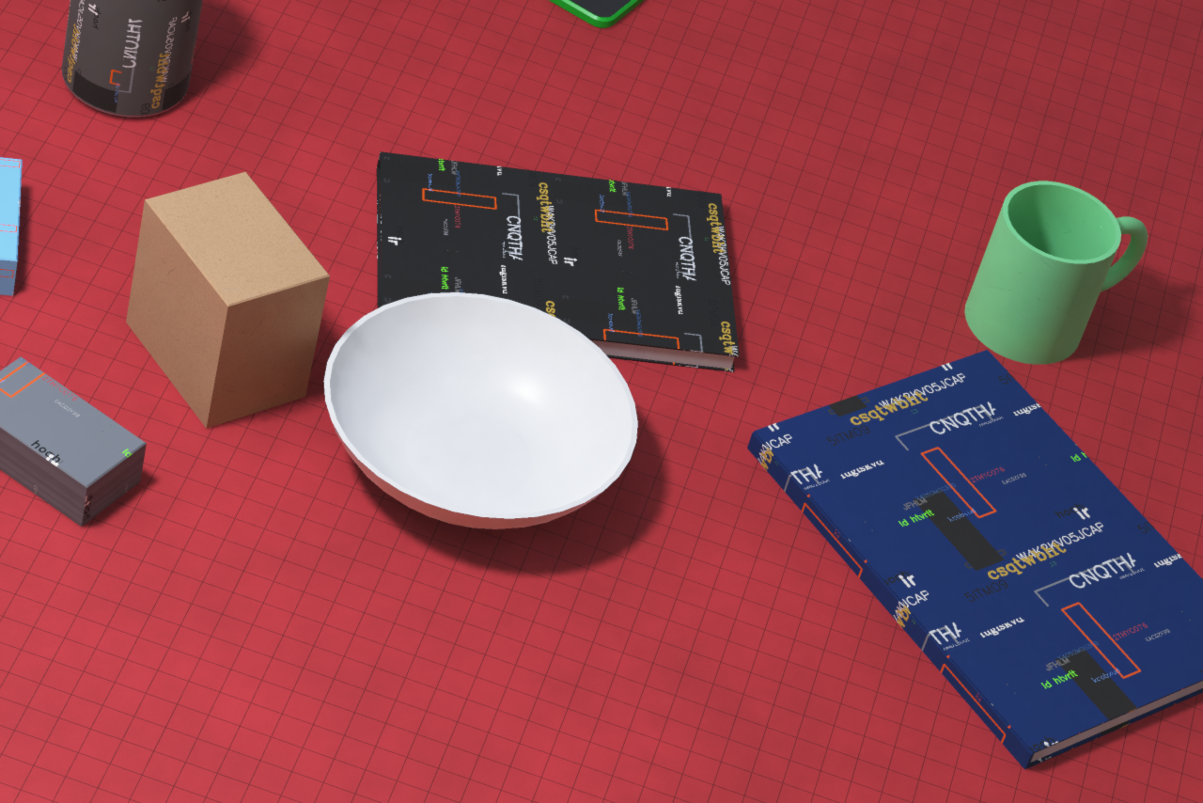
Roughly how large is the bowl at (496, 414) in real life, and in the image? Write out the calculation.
Physical span ~ 16.7 cm
Edges: (324, 381), (635, 441)
Apparent span = sqrt((635 - 324)**2 + (441 - 381)**2) = 317 px
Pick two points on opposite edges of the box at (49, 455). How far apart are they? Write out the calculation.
Physical span ~ 5.3 cm
Edges: (27, 488), (86, 403)
Apparent span = sqrt((86 - 27)**2 + (488 - 403)**2) = 103 px
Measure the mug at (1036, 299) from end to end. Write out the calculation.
Physical span ~ 10.5 cm
Edges: (1008, 357), (1090, 194)
Apparent span = sqrt((1090 - 1008)**2 + (357 - 194)**2) = 182 px
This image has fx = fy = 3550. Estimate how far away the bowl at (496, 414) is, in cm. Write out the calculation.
Distance from the camera = focal length * physical span / apparent span = 3550 * 16.7 / 317 = 187.0 cm
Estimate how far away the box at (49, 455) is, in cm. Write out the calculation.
Distance from the camera = focal length * physical span / apparent span = 3550 * 5.3 / 103 = 182.7 cm
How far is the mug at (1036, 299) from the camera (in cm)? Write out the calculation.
Distance from the camera = focal length * physical span / apparent span = 3550 * 10.5 / 182 = 204.8 cm
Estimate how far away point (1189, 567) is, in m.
1.94
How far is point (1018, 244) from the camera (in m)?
2.01
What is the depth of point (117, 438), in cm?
181.9
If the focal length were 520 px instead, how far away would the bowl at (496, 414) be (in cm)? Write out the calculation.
Distance from the camera = focal length * physical span / apparent span = 520 * 16.7 / 317 = 27.4 cm
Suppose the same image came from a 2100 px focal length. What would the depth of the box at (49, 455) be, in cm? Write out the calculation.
Distance from the camera = focal length * physical span / apparent span = 2100 * 5.3 / 103 = 108.1 cm
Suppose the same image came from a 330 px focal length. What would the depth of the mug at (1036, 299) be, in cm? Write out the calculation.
Distance from the camera = focal length * physical span / apparent span = 330 * 10.5 / 182 = 19.0 cm
